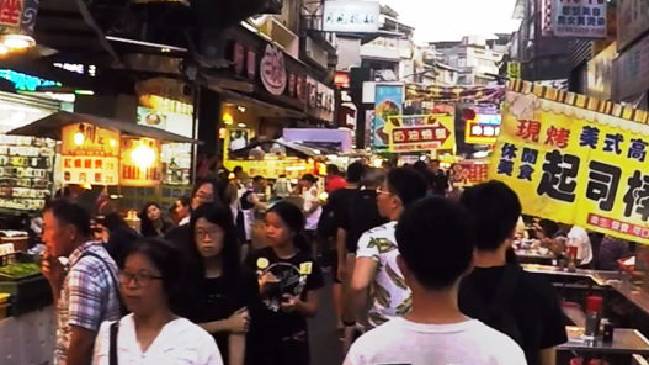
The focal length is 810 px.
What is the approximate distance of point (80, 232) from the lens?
5.16 metres

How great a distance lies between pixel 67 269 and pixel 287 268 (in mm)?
1988

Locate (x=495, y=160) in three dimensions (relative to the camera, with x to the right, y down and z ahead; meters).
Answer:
(1.42, -0.18, 6.67)

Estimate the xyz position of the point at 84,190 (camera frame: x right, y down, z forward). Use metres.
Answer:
(-4.14, 0.11, 14.40)

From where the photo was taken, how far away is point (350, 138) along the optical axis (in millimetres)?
32567

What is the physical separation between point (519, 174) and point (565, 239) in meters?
8.15

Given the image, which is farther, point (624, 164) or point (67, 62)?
point (67, 62)

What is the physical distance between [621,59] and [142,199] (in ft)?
42.4

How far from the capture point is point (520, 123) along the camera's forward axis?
669cm

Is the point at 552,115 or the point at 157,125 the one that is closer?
the point at 552,115

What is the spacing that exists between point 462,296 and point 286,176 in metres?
26.0

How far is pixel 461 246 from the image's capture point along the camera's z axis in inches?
115

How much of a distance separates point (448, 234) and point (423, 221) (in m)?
0.11

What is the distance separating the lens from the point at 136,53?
17.0 m

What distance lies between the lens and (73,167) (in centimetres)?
1417

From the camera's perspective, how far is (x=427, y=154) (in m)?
32.4

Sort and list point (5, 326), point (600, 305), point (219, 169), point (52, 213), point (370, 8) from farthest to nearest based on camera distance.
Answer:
point (370, 8) → point (219, 169) → point (600, 305) → point (5, 326) → point (52, 213)

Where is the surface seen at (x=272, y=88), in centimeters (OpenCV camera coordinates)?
(-151, -281, 2400)

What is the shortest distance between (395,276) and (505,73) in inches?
1752

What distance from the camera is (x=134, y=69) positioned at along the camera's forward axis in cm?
1690

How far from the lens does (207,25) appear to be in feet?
62.1

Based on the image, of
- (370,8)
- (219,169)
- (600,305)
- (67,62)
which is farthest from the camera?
(370,8)

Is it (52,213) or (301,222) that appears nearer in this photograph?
(52,213)
